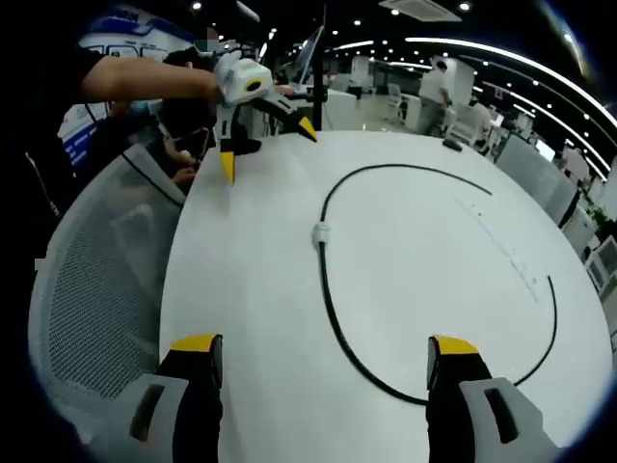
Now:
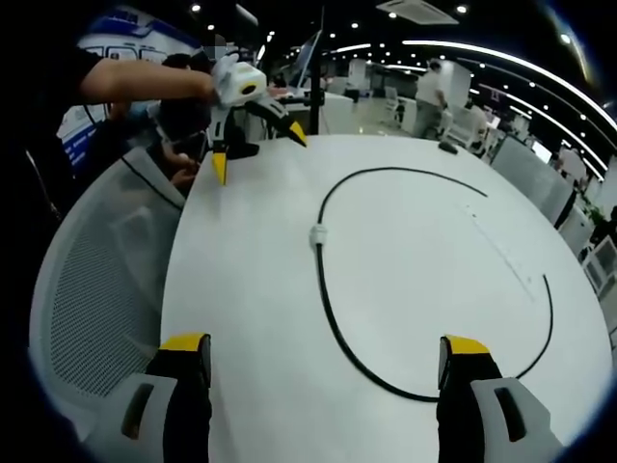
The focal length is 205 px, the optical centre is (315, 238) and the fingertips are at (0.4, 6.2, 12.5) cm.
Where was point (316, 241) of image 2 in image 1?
[318, 239]
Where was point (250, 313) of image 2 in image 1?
[255, 311]
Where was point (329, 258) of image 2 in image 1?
[332, 257]
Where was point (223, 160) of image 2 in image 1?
[231, 159]
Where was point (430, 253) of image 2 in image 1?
[435, 253]
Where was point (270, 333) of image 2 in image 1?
[276, 332]
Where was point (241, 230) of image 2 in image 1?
[245, 227]
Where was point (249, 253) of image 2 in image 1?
[253, 250]
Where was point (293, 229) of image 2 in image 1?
[296, 225]
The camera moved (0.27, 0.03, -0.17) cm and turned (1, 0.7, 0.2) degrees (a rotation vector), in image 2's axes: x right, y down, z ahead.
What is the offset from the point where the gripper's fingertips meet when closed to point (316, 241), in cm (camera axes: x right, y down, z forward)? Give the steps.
In image 1: (318, 239)
Lens distortion: small
Corrected for the turn = (318, 239) rotated by (-1, -0.7, -0.2) degrees = (316, 243)
Shift in y = 243 − 241 = 2 px, too small to triangulate
Estimated depth ≈ 28.9 cm
Right of the camera = (x − centre x) × depth ÷ focal length = (316 − 315) × 28.9 ÷ 205 = 0.1 cm
Down from the camera = (y − centre y) × depth ÷ focal length = (241 − 238) × 28.9 ÷ 205 = 0.4 cm
From the fingertips = (right, down, depth) − fingertips = (0.1, 0.4, 28.9) − (0.4, 6.2, 12.5) = (-0.3, -5.8, 16.4) cm
Between the fingers? no
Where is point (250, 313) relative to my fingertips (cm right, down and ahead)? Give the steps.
In image 1: (255, 311)
Lens distortion: small
Corrected for the turn = (255, 311) rotated by (-1, -0.7, -0.2) degrees = (252, 316)
Shift in y = 316 − 313 = 3 px, too small to triangulate
Estimated depth ≈ 21.2 cm
Right of the camera ≈ -7.4 cm
Down from the camera ≈ 8.4 cm
From the fingertips = (right, down, depth) − fingertips = (-7.4, 8.4, 21.2) − (0.4, 6.2, 12.5) = (-7.8, 2.2, 8.7) cm
Between the fingers? no
